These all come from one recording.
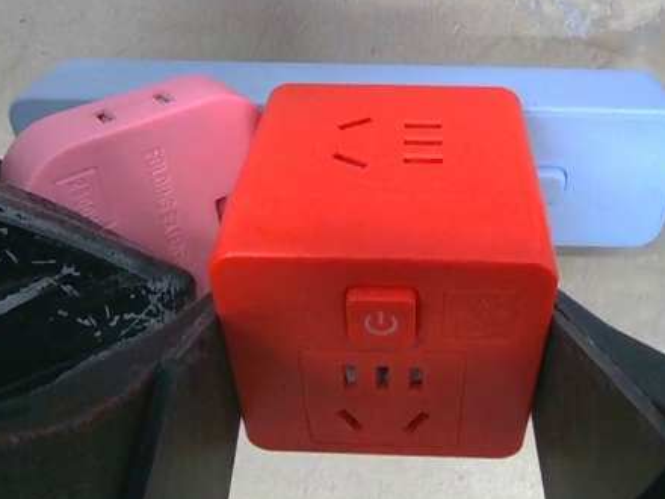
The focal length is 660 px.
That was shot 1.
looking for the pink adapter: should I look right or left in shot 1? left
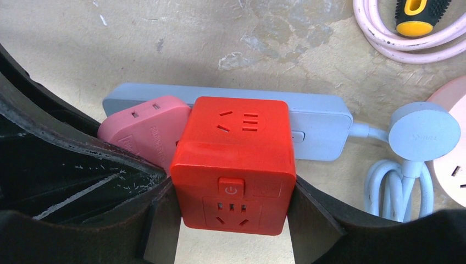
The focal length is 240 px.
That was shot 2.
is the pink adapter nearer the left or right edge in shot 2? left
